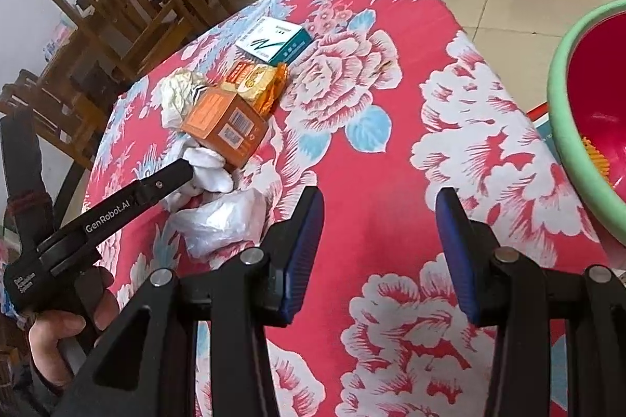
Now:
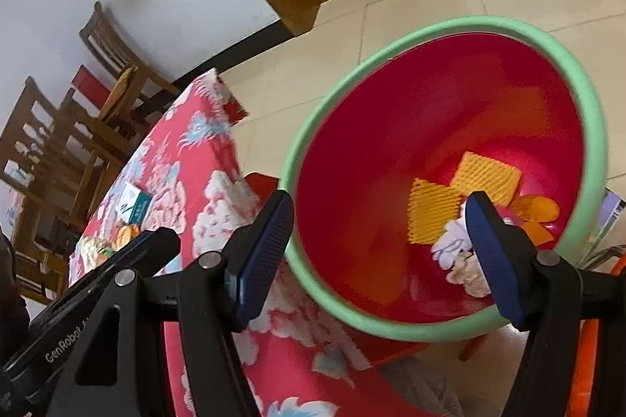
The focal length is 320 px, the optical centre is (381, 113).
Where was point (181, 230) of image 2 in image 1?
[389, 85]
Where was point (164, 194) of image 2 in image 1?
[344, 40]
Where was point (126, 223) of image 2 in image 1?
[265, 60]
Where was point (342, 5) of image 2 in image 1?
out of view
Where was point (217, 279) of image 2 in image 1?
on the gripper
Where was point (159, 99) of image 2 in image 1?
out of view
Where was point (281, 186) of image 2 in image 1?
[559, 74]
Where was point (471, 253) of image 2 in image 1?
hidden
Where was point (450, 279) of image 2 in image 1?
hidden
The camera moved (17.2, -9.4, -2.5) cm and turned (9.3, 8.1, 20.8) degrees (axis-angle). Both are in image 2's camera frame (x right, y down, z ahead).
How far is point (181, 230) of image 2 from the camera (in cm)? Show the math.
In image 1: (389, 85)
Lens distortion: too large to triangulate
Depth ~ 25.6 cm
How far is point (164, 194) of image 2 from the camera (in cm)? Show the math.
In image 1: (344, 40)
Lens distortion: too large to triangulate
Depth ~ 30.9 cm
